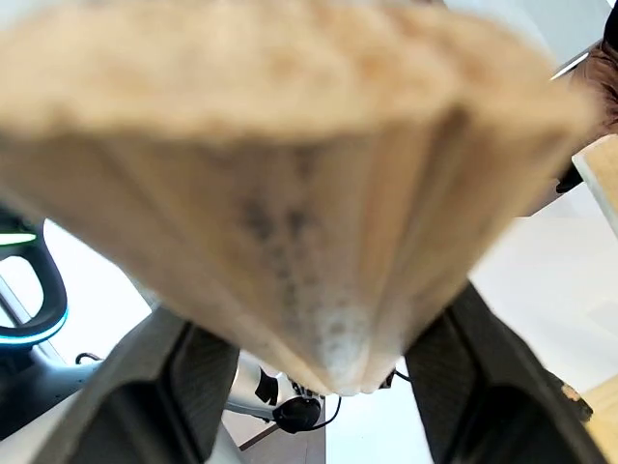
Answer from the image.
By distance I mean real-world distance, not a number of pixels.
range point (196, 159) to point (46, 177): 3.0 centimeters
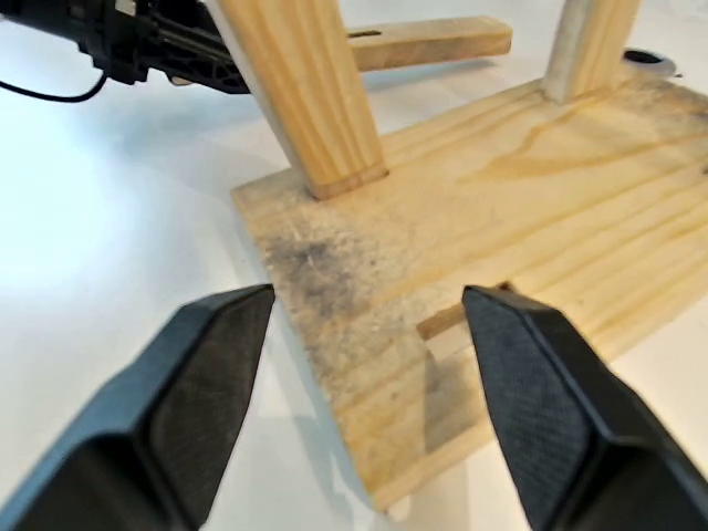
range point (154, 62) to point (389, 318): 21.7 centimeters
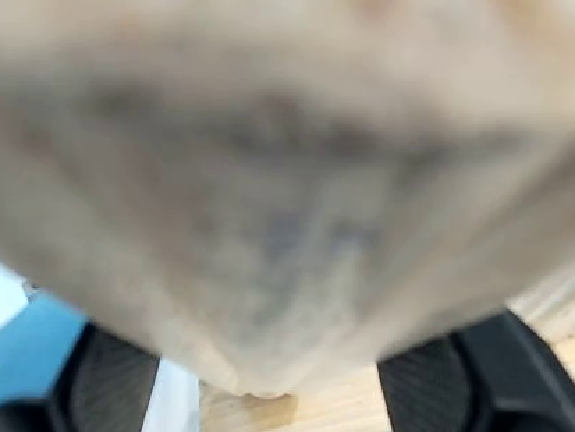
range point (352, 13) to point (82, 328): 5.5 centimeters
